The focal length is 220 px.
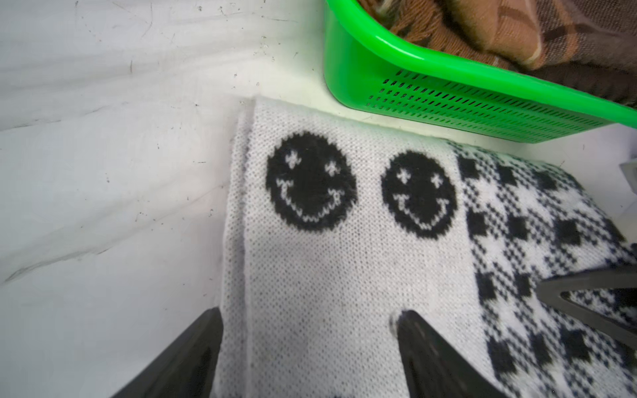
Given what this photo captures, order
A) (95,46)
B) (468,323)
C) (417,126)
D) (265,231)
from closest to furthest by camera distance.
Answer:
1. (265,231)
2. (468,323)
3. (95,46)
4. (417,126)

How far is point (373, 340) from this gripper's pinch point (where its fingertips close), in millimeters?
57

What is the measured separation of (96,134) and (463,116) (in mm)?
318

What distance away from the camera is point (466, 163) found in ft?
0.637

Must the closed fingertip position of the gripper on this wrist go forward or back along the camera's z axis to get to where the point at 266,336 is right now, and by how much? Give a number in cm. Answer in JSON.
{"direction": "forward", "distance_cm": 2.5}

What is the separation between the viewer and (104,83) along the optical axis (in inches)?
7.07

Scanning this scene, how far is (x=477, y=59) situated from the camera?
6.58 inches

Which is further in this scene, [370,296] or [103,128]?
[103,128]

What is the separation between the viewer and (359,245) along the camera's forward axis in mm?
146

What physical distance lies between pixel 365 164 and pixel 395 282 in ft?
0.259

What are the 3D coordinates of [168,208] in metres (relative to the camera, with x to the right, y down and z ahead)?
(-0.110, 0.009, 0.167)

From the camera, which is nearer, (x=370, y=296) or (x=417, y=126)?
(x=370, y=296)

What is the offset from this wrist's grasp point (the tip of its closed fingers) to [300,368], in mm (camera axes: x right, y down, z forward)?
(-8, 37, 25)

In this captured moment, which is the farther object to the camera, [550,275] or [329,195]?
[550,275]

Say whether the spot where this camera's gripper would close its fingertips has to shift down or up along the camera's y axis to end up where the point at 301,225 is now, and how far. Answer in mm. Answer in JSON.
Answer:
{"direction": "up", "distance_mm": 33}

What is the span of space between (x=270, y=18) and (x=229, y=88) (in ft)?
0.326

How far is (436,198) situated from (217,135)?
186mm

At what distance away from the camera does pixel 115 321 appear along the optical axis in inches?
5.55

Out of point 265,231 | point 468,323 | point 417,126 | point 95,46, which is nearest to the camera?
point 265,231

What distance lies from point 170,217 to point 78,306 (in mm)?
69

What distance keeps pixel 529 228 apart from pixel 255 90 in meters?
0.274

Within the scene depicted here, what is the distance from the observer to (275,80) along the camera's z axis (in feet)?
0.724

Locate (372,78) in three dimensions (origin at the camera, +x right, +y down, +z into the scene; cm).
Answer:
(4.5, -8.7, 17.7)

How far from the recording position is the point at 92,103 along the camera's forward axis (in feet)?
0.569

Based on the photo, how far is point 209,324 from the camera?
0.276ft

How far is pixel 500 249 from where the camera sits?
182 millimetres

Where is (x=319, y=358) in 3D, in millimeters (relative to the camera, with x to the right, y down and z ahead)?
(3, 84, 122)
